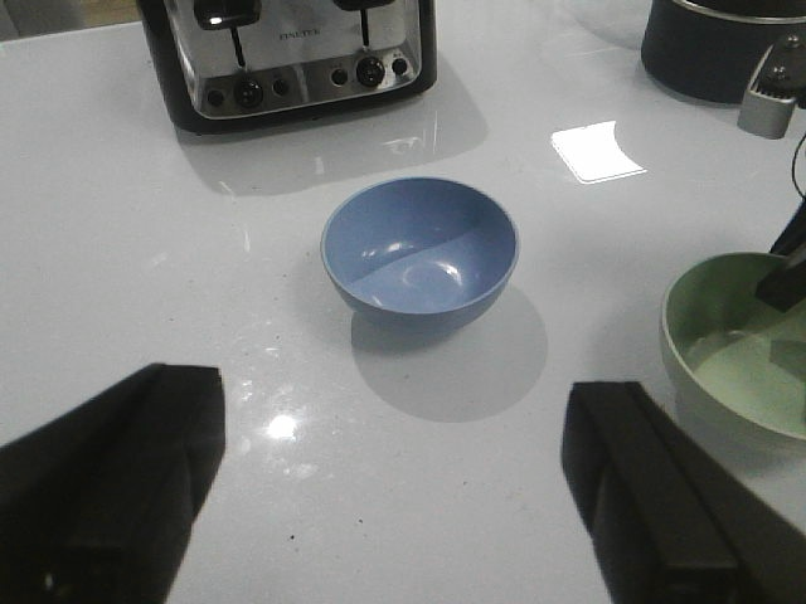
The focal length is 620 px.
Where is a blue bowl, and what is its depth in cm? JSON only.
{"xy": [421, 251], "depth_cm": 47.9}
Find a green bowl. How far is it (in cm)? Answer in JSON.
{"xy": [734, 352], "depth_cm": 40.2}
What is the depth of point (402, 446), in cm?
37.5
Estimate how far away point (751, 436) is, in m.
0.323
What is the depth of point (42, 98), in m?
0.676
